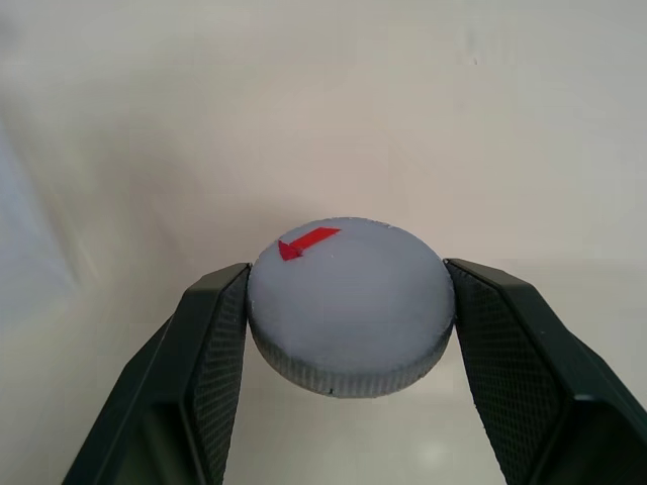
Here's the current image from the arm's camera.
Input: Give the depth of the grey lid at (351, 302) relative to the camera. Tell me briefly.
Output: Approximately 8.7 centimetres.
Input: Tell me the distance between the camera and the point at (521, 451). Tell me briefly.
Output: It's roughly 6.6 centimetres from the lens.
Input: How far does the camera sit from the point at (422, 347)? Tell me briefly.
Output: About 8.0 centimetres.
Input: The point at (229, 393) — depth? Tell me briefly.
Output: 7.5 centimetres from the camera.
Input: Is distance camera to the point at (498, 286) smaller than 3 centimetres?
Output: No.
Input: Checking: how far is the point at (203, 323) from my camera right now? Tell me briefly.
Output: Roughly 6.8 centimetres from the viewpoint.
Input: Estimate how far the point at (422, 347) lies from the grey lid at (351, 302) in the physical scene. Tell me briefly.
Output: roughly 1.7 centimetres
Input: In three-dimensional space, how far apart are the point at (197, 338) and the point at (203, 323)? Tell me briefly.
Output: Just about 0.3 centimetres.
